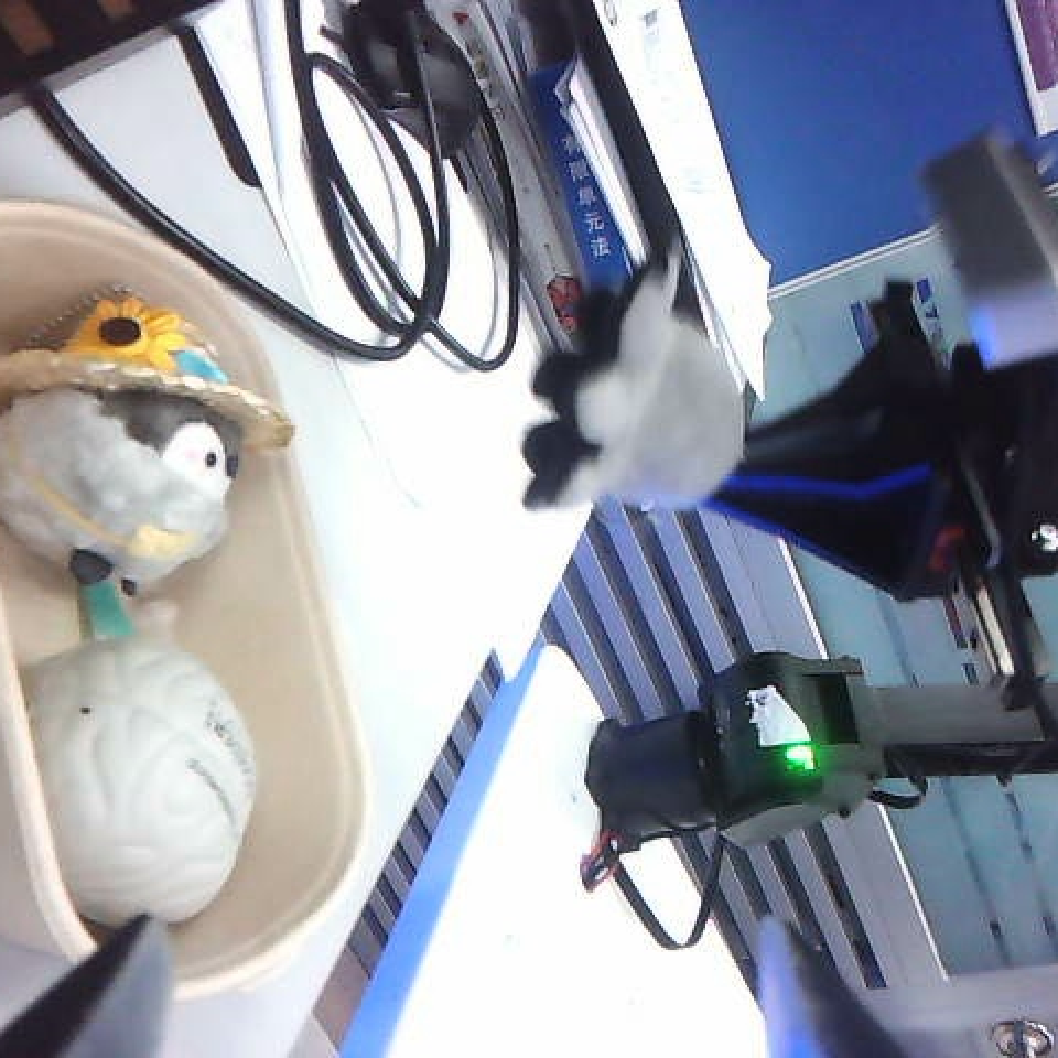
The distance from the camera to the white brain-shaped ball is 9 in.
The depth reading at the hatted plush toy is 9 in.
